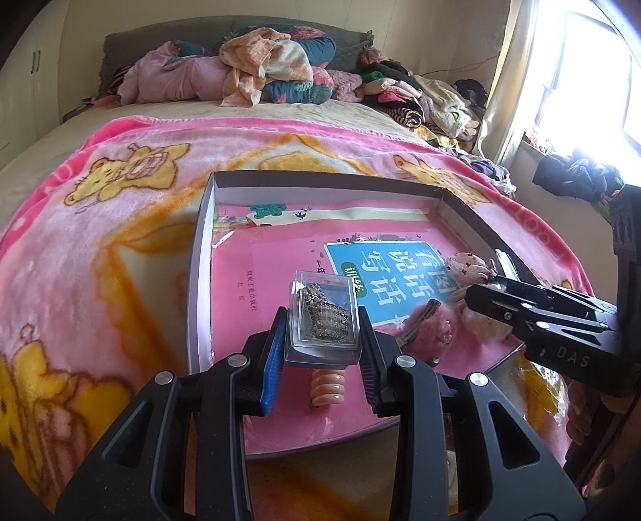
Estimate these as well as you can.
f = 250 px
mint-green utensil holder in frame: no
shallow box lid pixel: <198, 256>
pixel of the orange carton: not in the image
